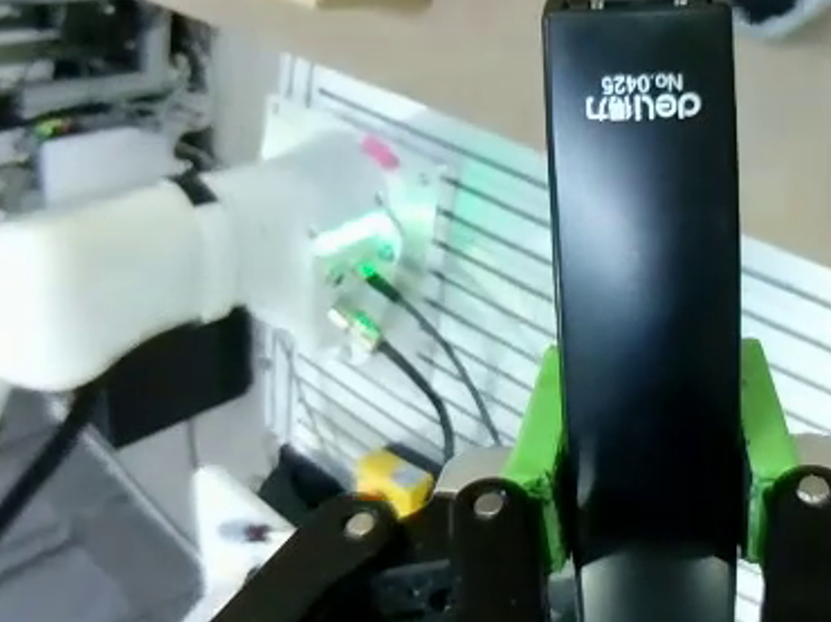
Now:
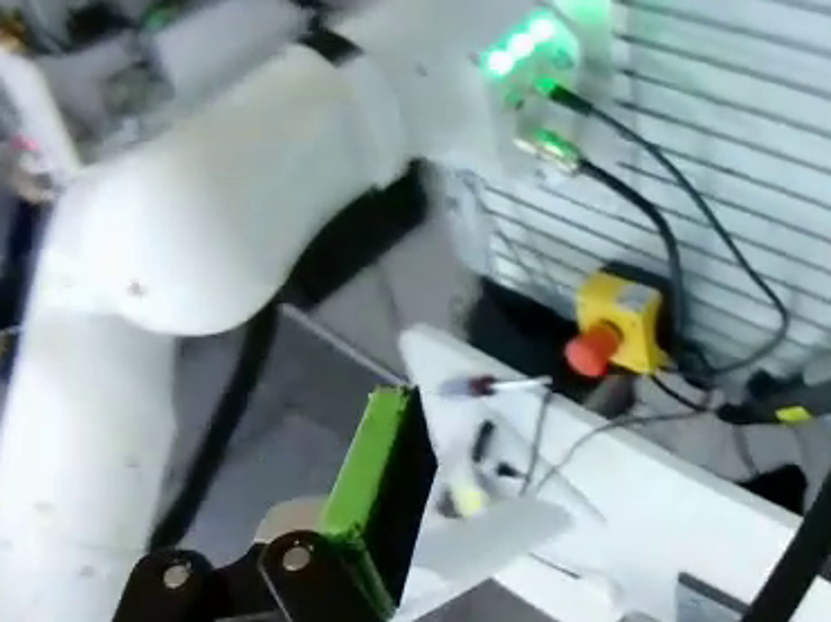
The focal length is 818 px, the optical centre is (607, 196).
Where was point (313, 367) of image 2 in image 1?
[112, 511]
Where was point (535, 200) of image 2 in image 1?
[339, 375]
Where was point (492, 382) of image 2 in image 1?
[267, 531]
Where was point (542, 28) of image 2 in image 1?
[374, 221]
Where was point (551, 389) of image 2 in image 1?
hidden
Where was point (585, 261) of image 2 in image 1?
[372, 438]
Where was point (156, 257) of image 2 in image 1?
[15, 309]
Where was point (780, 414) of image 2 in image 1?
hidden
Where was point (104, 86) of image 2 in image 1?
out of view
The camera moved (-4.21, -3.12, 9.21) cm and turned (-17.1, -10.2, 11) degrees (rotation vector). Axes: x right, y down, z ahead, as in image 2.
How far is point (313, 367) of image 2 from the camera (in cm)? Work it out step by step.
Same point in image 1: (112, 511)
Lens distortion: too large to triangulate
Estimated depth ≈ 364.9 cm
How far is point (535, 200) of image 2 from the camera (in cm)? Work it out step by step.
Same point in image 1: (339, 375)
Lens distortion: too large to triangulate
Estimated depth ≈ 77.1 cm
